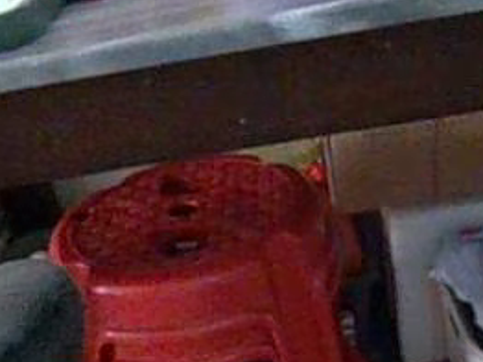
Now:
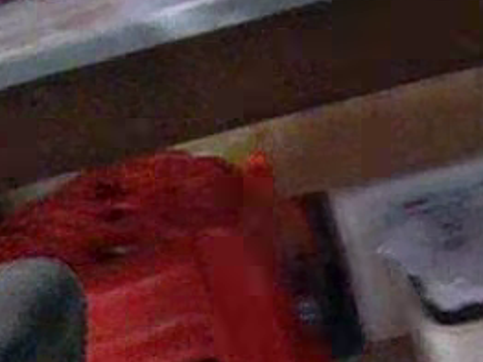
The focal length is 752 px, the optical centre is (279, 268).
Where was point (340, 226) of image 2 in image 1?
[392, 246]
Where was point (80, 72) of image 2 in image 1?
[192, 65]
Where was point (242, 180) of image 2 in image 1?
[311, 189]
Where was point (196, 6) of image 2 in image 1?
[313, 11]
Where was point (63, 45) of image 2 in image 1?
[185, 36]
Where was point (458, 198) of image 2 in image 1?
out of view
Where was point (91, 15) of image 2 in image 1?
[209, 11]
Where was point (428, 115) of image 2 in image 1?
out of view
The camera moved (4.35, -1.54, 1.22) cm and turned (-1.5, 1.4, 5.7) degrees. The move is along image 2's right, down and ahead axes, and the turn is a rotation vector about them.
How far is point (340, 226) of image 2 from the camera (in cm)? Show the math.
In image 1: (392, 246)
Lens distortion: small
Without the rotation = (392, 246) rotated by (1.5, -1.4, -5.7) degrees = (370, 216)
Parallax in x = 370 - 340 = 30 px
Pixels from centre = 370 - 279 = 91 px
Depth = (focal length * move right - pixels from centre * move ahead) / parallax = (752 * 4.35 - 91 * 1.22) / 30 = (3271.2 - 111.02) / 30 = 3160.18 / 30 = 105.3 cm
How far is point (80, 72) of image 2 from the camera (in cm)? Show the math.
In image 1: (192, 65)
Lens distortion: small
Without the rotation = (192, 65) rotated by (1.5, -1.4, -5.7) degrees = (152, 54)
Parallax in x = 152 - 80 = 72 px
Pixels from centre = 152 - 279 = -127 px
Depth = (focal length * move right - pixels from centre * move ahead) / parallax = (752 * 4.35 - (-127) * 1.22) / 72 = (3271.2 - (-154.94)) / 72 = 3426.14 / 72 = 47.6 cm
